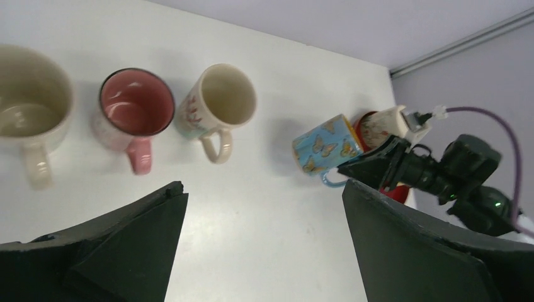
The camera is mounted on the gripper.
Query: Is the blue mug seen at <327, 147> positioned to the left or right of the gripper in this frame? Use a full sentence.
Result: The side of the gripper that the blue mug seen at <327, 147> is on is the right.
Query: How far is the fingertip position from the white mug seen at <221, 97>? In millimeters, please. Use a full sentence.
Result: The distance from the fingertips to the white mug seen at <221, 97> is 331 mm.
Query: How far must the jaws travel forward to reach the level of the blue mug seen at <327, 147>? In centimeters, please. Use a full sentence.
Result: Depth-wise, along the approach, the blue mug seen at <327, 147> lies in front of the fingers by 23.9 cm.
